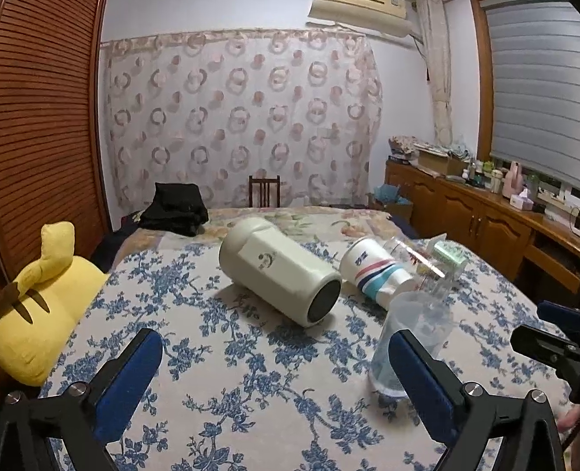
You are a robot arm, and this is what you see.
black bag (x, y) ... (175, 209)
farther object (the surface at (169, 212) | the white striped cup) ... surface at (169, 212)
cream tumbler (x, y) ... (280, 276)
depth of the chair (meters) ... 2.19
